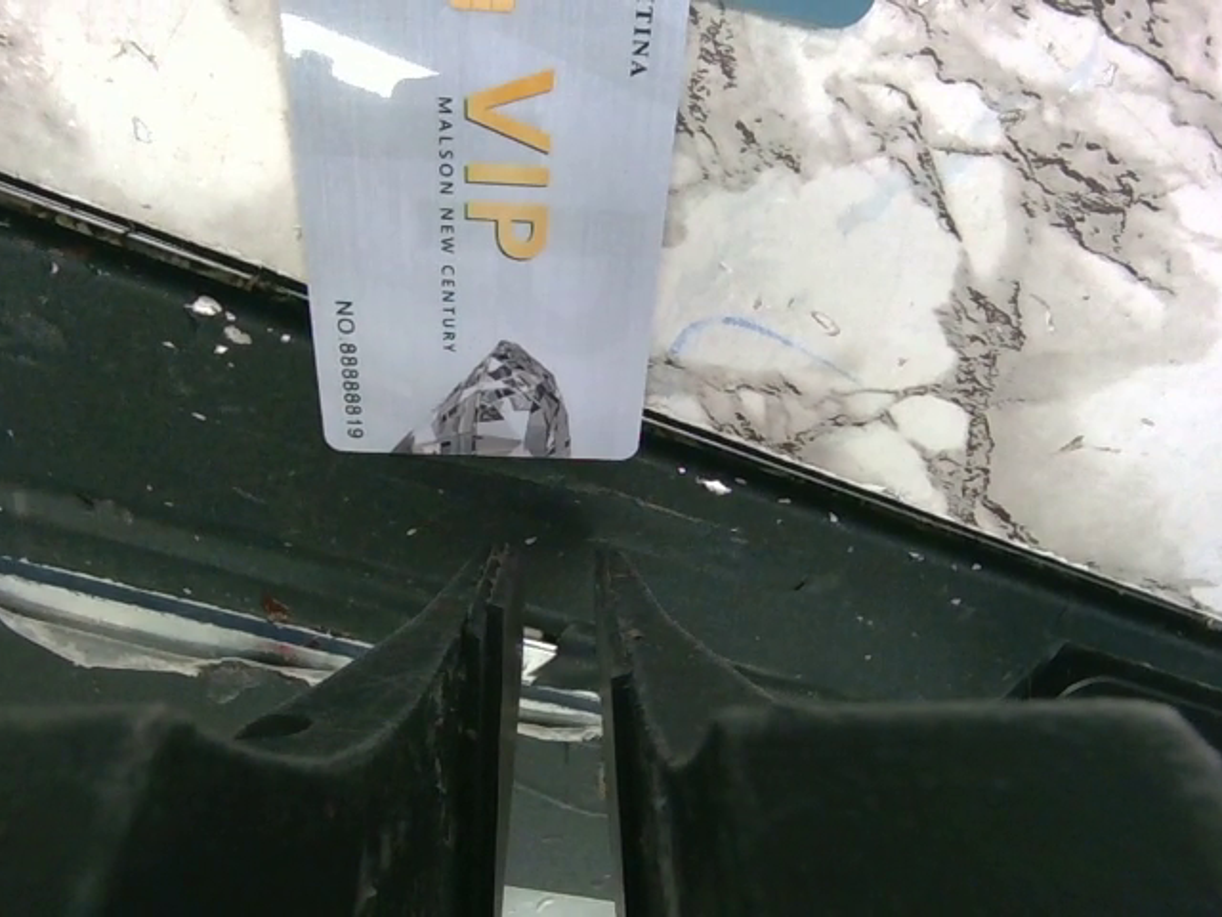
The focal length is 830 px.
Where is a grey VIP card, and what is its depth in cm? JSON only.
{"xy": [482, 115], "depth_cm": 11.8}
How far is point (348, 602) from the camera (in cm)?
15.9
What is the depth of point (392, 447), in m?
0.14
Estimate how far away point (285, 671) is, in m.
0.16
